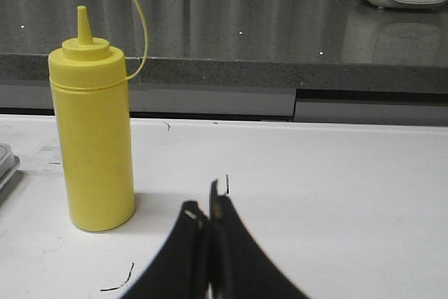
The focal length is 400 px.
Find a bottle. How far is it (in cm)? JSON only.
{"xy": [89, 79], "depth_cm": 31.8}
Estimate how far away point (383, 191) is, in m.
0.45
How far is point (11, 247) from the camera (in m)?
0.36
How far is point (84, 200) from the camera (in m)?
0.37
